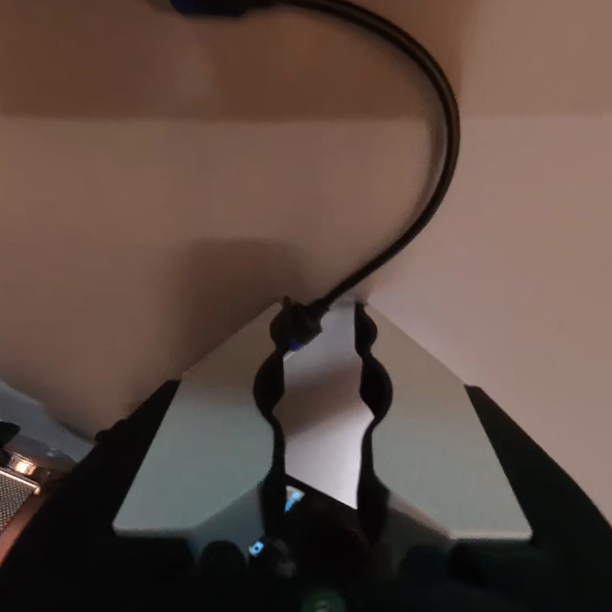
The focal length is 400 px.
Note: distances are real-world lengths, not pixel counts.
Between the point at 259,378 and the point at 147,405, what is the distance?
2.5cm

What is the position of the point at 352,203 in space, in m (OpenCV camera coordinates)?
(0.016, -0.033, 0.136)

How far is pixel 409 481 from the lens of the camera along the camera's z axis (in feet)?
0.221

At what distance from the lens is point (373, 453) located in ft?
0.241

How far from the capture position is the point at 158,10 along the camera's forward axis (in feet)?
0.383

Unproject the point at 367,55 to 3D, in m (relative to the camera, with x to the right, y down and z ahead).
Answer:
(0.017, -0.066, 0.113)

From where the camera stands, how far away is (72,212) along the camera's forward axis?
155 millimetres

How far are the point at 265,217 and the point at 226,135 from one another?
0.028 meters

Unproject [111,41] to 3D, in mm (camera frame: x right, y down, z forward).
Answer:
(-55, -74, 123)

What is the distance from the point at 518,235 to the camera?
131 millimetres

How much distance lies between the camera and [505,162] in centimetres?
12.1

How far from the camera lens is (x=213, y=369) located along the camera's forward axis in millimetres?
98

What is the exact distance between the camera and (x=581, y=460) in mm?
182

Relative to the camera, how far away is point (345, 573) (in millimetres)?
111
